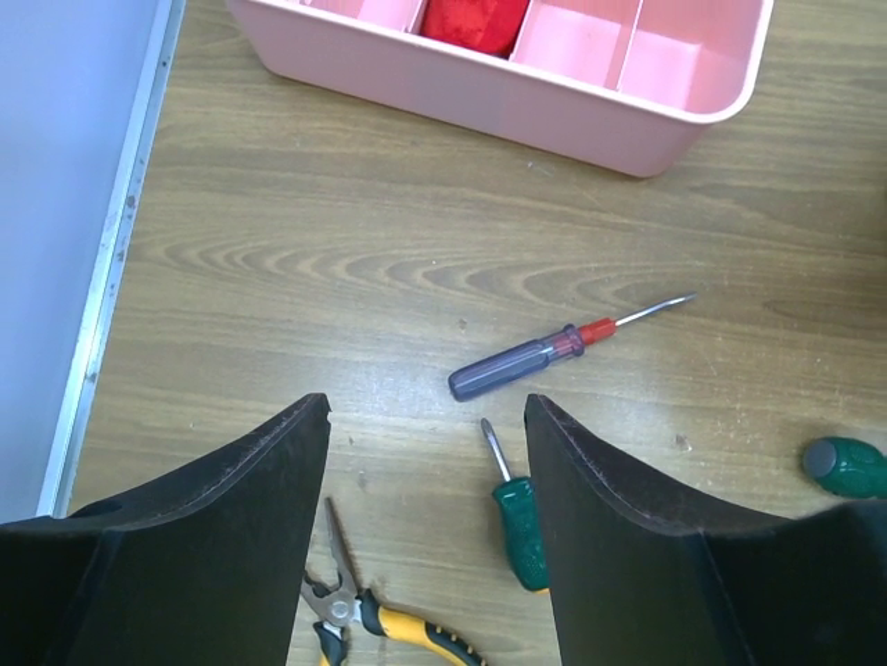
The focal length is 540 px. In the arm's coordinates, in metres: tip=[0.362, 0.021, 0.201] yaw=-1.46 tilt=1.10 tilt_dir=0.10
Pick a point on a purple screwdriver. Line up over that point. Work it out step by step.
Purple screwdriver: at (513, 364)
Where the gripper would land: (430, 439)
Error right in the picture ≈ 0.048 m
Error up in the picture ≈ 0.042 m
Picture right, in the arm's axes = (cos(yaw), sin(yaw)) = (cos(-1.46), sin(-1.46)) = (0.111, -0.994)
Picture up, in the arm's axes = (-sin(yaw), cos(yaw)) = (0.994, 0.111)
Move = error right * picture right + error up * picture up = 0.048 * (0.111, -0.994) + 0.042 * (0.994, 0.111) = (0.047, -0.043) m
Target = tip + move = (0.362, 0.021) + (0.047, -0.043) = (0.409, -0.022) m
Length of the move = sqrt(0.047^2 + (-0.043)^2) = 0.064 m
Lined up to begin with (within 0.02 m)? 0.064 >= 0.02, so no
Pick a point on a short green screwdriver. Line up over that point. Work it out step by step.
Short green screwdriver: at (520, 527)
Where the gripper would land: (430, 439)
Error right in the picture ≈ 0.049 m
Error up in the picture ≈ -0.049 m
Picture right, in the arm's axes = (cos(yaw), sin(yaw)) = (cos(-1.46), sin(-1.46)) = (0.111, -0.994)
Picture up, in the arm's axes = (-sin(yaw), cos(yaw)) = (0.994, 0.111)
Move = error right * picture right + error up * picture up = 0.049 * (0.111, -0.994) + (-0.049) * (0.994, 0.111) = (-0.043, -0.054) m
Target = tip + move = (0.362, 0.021) + (-0.043, -0.054) = (0.319, -0.033) m
Length of the move = sqrt((-0.043)^2 + (-0.054)^2) = 0.069 m
Lined up to begin with (within 0.02 m)? 0.069 >= 0.02, so no
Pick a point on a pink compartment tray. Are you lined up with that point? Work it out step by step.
Pink compartment tray: at (555, 111)
Where the gripper would land: (430, 439)
Error right in the picture ≈ 0.069 m
Error up in the picture ≈ 0.176 m
Picture right, in the arm's axes = (cos(yaw), sin(yaw)) = (cos(-1.46), sin(-1.46)) = (0.111, -0.994)
Picture up, in the arm's axes = (-sin(yaw), cos(yaw)) = (0.994, 0.111)
Move = error right * picture right + error up * picture up = 0.069 * (0.111, -0.994) + 0.176 * (0.994, 0.111) = (0.183, -0.049) m
Target = tip + move = (0.362, 0.021) + (0.183, -0.049) = (0.545, -0.028) m
Length of the move = sqrt(0.183^2 + (-0.049)^2) = 0.189 m
Lined up (within 0.02 m)? 0.189 >= 0.02, so no
